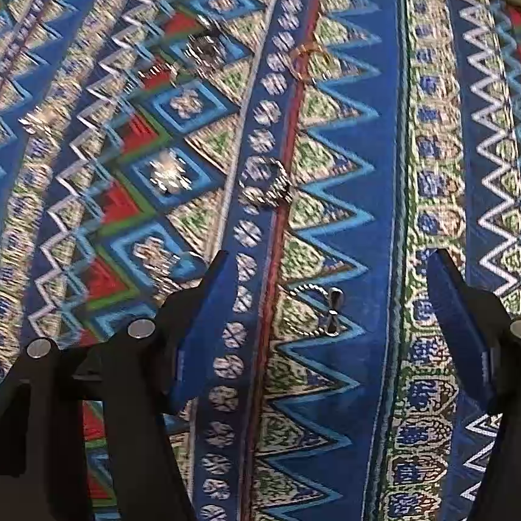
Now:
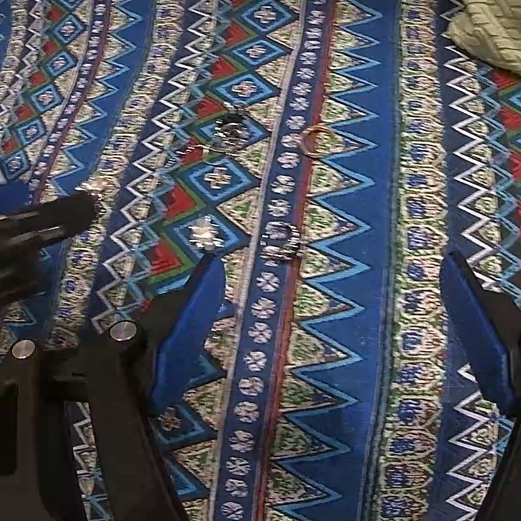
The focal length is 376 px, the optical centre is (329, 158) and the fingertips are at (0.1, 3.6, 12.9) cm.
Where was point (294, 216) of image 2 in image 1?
[280, 151]
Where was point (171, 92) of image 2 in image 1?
[136, 8]
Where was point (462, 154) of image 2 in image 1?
[479, 91]
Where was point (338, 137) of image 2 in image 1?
[335, 61]
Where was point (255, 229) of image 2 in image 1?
[232, 166]
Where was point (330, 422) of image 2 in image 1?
[327, 409]
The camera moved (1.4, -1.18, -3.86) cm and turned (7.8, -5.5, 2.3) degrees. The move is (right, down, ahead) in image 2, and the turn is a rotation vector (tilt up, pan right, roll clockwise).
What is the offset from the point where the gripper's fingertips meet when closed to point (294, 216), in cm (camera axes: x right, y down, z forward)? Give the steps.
In image 1: (280, 151)
Lens distortion: small
Corrected for the turn = (280, 151) rotated by (-7.8, 5.5, -2.3) degrees = (317, 204)
Parallax in x = 317 - 294 = 23 px
Pixels from centre = 317 - 329 = -12 px
Depth = (focal length · move right - pixels from centre · move ahead) / parallax = (376 · 1.4 - (-12) · (-3.86)) / 23 = (526.4 - 46.32) / 23 = 480.08 / 23 = 20.9 cm
Right of the camera = (x - centre x) · depth / focal length = (294 - 329) · 20.9 / 376 = -1.9 cm
Down from the camera = (y - centre y) · depth / focal length = (216 - 158) · 20.9 / 376 = 3.2 cm
Offset = (right, down, depth) - fingertips = (-1.9, 3.2, 20.9) - (0.1, 3.6, 12.9) = (-2.0, -0.4, 8.0) cm
If I closed now, would that point be between the fingertips? no
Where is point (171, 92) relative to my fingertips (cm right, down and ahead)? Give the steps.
In image 1: (136, 8)
Lens distortion: too large to triangulate
Estimated depth ≈ 26.0 cm
Right of the camera ≈ -11.7 cm
Down from the camera ≈ -4.9 cm
Offset = (right, down, depth) - fingertips = (-11.7, -4.9, 26.0) - (0.1, 3.6, 12.9) = (-11.8, -8.5, 13.1) cm
If I closed now, would that point be between the fingertips? no
